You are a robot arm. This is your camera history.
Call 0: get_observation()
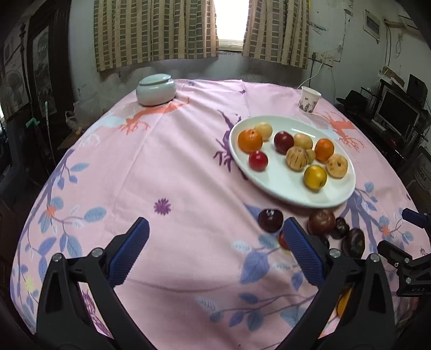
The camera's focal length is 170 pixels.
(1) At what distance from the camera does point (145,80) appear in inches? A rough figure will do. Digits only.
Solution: 17
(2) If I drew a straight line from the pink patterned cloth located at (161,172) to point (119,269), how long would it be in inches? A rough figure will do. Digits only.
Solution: 8
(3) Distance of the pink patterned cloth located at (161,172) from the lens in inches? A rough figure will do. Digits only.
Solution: 10
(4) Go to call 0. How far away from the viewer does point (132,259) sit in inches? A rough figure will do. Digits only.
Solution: 3
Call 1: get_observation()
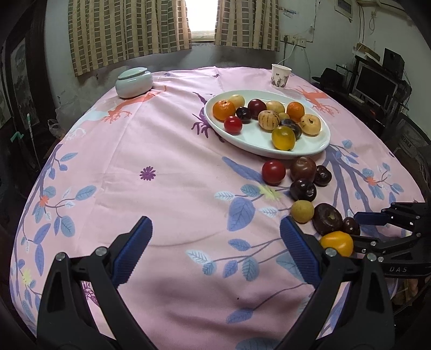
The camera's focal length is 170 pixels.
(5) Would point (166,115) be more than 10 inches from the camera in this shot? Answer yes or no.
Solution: yes
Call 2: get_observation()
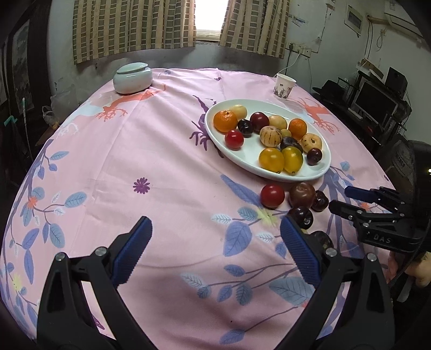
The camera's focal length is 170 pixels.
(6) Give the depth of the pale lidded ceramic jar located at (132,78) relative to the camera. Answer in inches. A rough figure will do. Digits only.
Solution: 16
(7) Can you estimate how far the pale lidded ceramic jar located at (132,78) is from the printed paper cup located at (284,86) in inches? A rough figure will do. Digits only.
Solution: 19
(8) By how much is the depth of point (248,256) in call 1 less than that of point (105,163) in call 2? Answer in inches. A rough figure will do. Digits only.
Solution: 3
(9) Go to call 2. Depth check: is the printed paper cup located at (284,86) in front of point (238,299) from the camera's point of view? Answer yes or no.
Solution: no
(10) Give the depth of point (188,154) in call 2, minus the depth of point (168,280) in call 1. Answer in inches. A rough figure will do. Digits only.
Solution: 5
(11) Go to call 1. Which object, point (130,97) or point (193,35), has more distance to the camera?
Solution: point (193,35)
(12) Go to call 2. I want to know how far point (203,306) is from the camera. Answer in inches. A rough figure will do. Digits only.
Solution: 5
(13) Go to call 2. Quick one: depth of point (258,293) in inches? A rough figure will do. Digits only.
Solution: 5
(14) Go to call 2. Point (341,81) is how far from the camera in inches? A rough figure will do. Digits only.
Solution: 40
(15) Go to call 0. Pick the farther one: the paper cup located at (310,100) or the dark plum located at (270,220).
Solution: paper cup
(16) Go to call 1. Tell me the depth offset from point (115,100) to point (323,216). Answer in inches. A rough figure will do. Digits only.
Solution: -12
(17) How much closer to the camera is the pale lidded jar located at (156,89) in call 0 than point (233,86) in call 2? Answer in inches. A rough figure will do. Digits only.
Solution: 3
